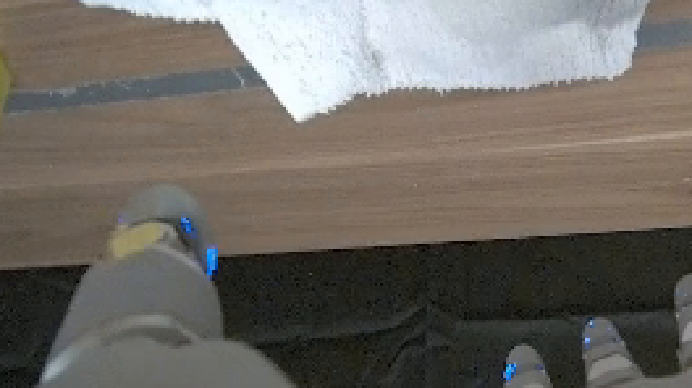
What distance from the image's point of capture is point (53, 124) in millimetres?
409

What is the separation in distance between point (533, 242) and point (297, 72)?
0.929ft

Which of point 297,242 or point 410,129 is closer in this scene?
point 410,129

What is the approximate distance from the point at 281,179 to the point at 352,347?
15.8 centimetres

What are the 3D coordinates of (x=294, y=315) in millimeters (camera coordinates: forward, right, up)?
(562, -41, -103)

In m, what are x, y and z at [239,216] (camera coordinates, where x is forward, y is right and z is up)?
(0.524, -0.078, -0.018)

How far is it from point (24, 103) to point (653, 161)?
37.5 cm

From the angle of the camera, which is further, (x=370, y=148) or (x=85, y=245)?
(x=85, y=245)

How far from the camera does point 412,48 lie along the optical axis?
29.2 centimetres

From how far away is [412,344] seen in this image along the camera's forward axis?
19.76 inches

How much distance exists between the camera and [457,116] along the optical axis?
1.138 feet

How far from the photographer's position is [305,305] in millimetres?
561

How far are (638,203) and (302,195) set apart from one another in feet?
0.87

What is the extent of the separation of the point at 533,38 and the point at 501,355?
0.27m

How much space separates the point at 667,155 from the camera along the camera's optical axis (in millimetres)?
360

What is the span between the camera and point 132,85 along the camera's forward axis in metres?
0.36

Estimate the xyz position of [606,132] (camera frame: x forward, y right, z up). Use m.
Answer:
(0.342, 0.161, 0.037)

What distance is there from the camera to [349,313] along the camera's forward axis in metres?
0.54

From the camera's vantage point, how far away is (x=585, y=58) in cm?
27.9

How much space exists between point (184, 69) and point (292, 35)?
8.2 cm
